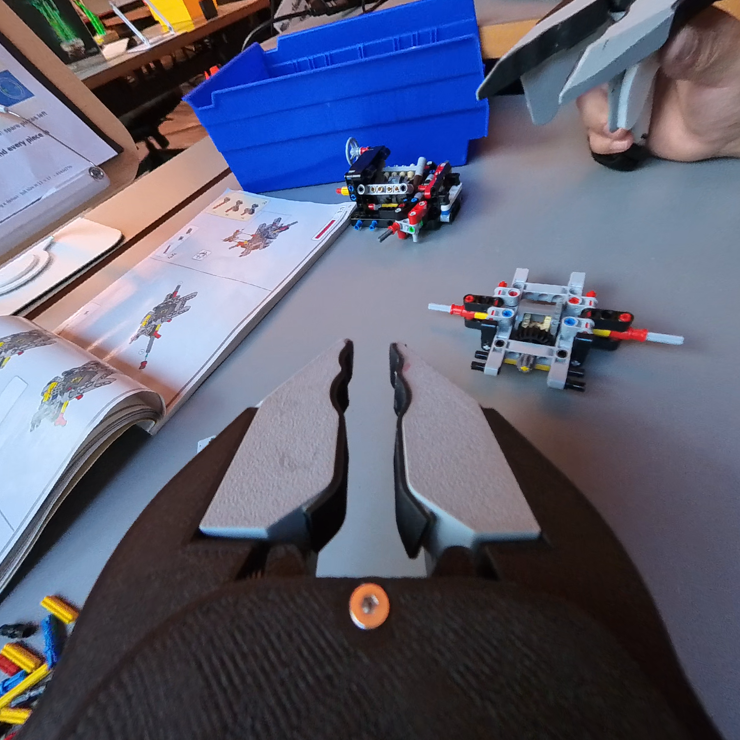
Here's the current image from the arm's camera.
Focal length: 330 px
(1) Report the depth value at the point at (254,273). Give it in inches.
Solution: Approx. 11.9 inches
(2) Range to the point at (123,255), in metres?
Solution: Approx. 0.385 metres
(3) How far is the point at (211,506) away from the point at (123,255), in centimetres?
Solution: Approx. 43.5 centimetres
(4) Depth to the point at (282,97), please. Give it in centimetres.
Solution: Approx. 32.0 centimetres
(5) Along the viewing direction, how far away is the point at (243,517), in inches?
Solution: Approx. 2.6 inches
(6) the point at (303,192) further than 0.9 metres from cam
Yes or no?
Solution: No
